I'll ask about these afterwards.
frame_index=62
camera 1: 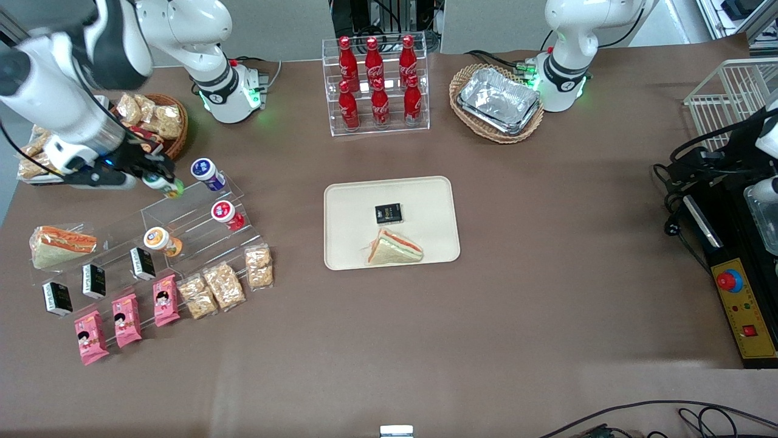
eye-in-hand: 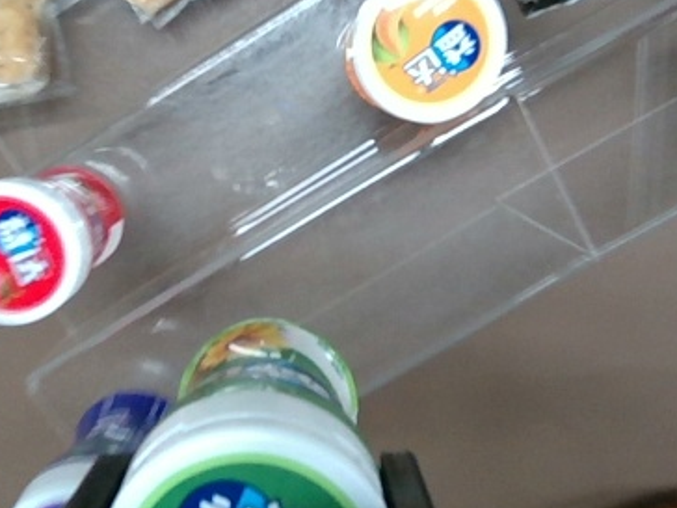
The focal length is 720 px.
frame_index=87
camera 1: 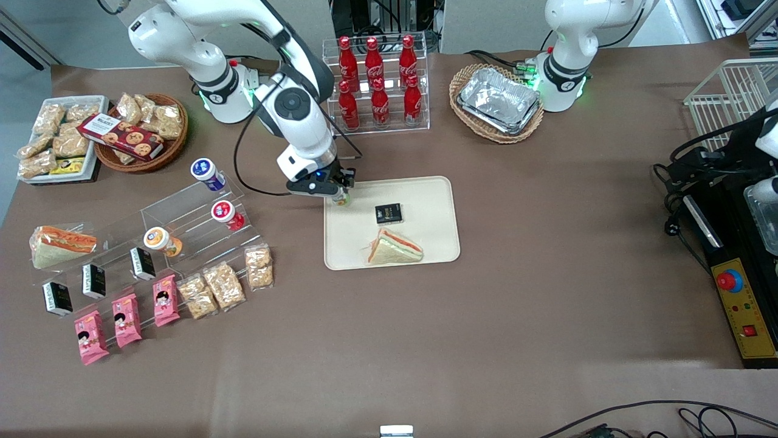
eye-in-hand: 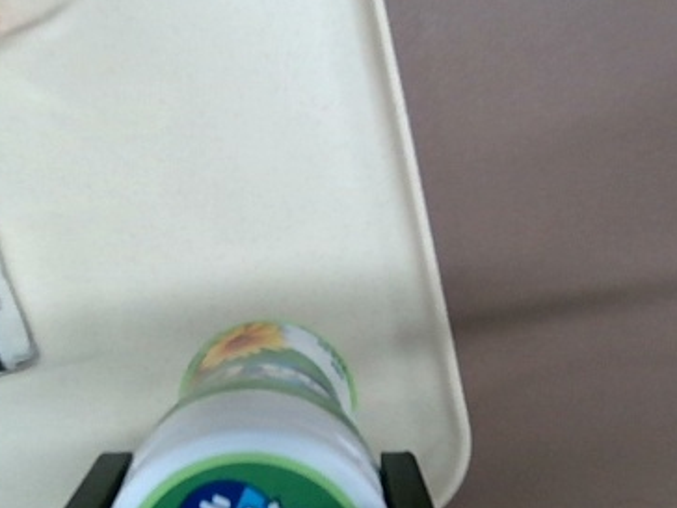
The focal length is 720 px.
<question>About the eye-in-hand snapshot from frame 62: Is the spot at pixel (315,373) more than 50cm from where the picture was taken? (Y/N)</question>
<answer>N</answer>
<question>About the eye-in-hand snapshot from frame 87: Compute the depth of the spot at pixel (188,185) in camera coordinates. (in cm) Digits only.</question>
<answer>25.2</answer>
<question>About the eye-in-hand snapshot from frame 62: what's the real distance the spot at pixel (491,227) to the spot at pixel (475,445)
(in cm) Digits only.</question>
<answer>14.3</answer>
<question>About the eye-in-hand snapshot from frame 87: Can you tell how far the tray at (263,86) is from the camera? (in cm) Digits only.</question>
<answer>24.7</answer>
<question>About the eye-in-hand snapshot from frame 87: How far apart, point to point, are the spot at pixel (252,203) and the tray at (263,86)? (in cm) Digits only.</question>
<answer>4.1</answer>
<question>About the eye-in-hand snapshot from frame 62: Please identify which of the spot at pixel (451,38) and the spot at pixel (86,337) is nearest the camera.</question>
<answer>spot at pixel (451,38)</answer>
